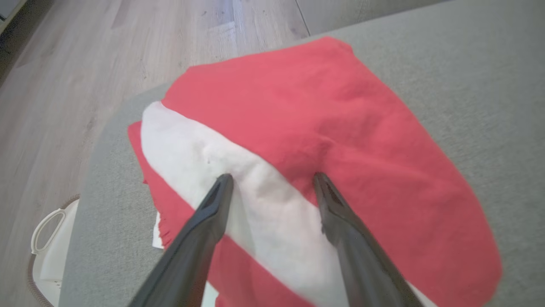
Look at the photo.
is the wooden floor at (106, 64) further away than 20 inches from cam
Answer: yes
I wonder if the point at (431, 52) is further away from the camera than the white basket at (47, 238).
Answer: no
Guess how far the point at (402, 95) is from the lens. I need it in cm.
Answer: 18.2
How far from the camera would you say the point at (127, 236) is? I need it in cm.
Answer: 19.4
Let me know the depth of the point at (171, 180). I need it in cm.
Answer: 12.2
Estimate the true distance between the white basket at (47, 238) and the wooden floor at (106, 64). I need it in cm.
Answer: 85.0
